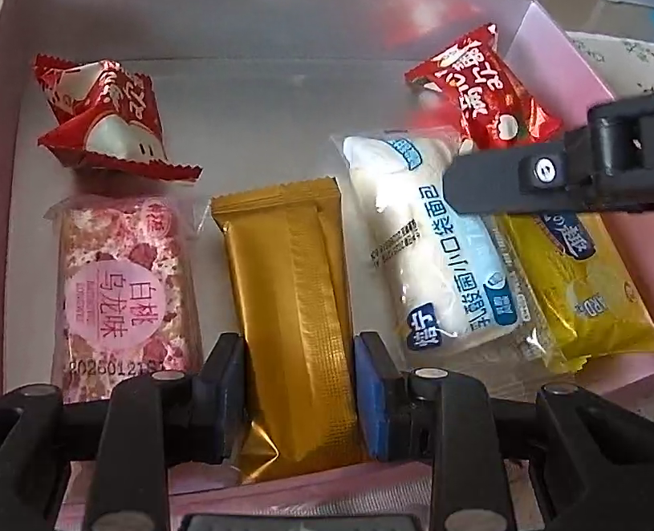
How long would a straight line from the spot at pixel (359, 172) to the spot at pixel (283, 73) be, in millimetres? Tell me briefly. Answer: Around 77 mm, point to point.
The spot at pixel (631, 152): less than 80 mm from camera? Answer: no
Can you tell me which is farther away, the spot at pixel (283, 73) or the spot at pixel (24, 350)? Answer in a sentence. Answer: The spot at pixel (283, 73) is farther.
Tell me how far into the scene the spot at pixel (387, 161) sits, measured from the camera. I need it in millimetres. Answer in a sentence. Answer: I'd say 204 mm.
